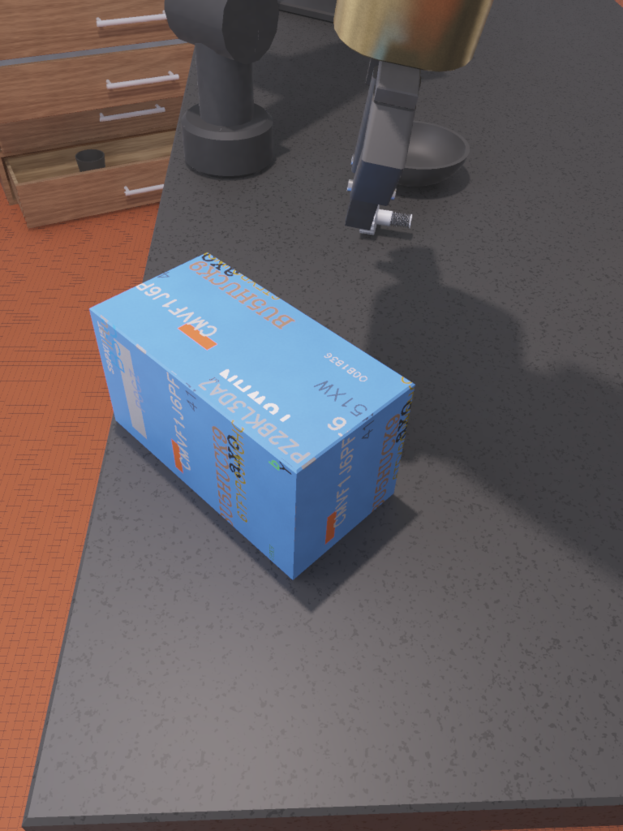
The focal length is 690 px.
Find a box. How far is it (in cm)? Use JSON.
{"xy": [254, 406], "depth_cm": 25.4}
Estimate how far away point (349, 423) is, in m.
0.250
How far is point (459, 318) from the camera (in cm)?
41.0
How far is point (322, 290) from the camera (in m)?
0.424
